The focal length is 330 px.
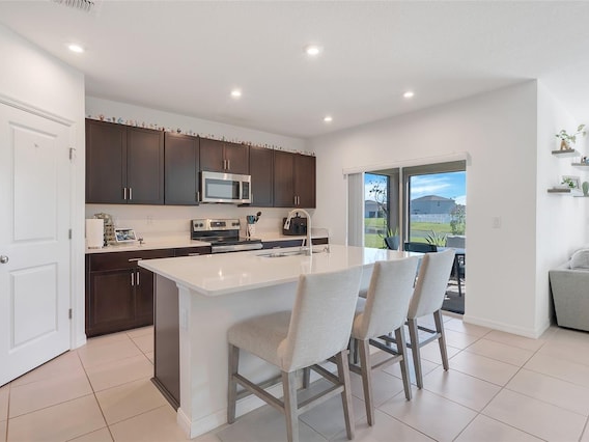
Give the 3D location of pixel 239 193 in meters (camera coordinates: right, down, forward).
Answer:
(-0.77, -0.38, 4.53)

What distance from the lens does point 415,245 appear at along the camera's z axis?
4.69 metres

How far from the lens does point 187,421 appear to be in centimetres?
183

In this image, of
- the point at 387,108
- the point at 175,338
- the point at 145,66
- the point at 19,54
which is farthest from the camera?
the point at 387,108

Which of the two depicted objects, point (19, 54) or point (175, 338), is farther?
point (19, 54)

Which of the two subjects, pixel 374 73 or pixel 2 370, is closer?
pixel 2 370

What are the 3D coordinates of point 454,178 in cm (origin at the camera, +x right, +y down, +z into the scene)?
(229, -60, 470)

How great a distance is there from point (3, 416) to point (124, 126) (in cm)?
277

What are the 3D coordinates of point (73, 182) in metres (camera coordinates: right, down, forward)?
(-1.97, -0.35, 2.91)

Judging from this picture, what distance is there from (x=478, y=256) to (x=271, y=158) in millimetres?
3059

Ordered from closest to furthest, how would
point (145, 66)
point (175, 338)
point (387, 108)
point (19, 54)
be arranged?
point (175, 338), point (19, 54), point (145, 66), point (387, 108)

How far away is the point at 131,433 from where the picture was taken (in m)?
1.82

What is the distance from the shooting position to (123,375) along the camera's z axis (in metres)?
2.48

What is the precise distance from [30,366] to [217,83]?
2.91 meters

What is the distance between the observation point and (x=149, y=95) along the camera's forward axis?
143 inches

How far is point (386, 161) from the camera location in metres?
4.48

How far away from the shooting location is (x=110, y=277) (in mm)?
3261

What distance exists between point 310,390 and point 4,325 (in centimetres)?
224

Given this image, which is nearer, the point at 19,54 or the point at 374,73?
the point at 19,54

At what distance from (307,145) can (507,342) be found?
13.2 ft

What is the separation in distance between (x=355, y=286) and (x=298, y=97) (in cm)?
264

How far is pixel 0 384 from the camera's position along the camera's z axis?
2.30 meters

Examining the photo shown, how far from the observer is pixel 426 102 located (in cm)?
383
